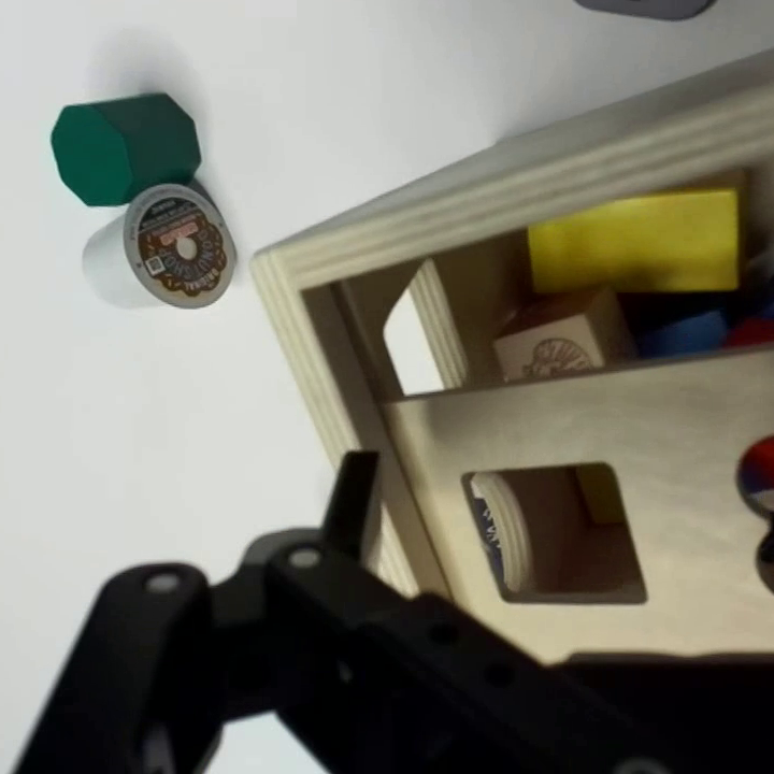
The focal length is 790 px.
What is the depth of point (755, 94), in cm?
11.4
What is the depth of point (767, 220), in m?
0.247
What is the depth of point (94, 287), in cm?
33.2
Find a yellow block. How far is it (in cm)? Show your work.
Pixel: (646, 243)
Edge pixels: (529, 245), (740, 239)
Span in the image = √((740 - 529)² + (245 - 239)²) = 211 px
Physical span ≈ 6.4 cm
Distance from the camera = focal length × physical span / span in the image = 790 × 6.4 / 211 = 24.0 cm
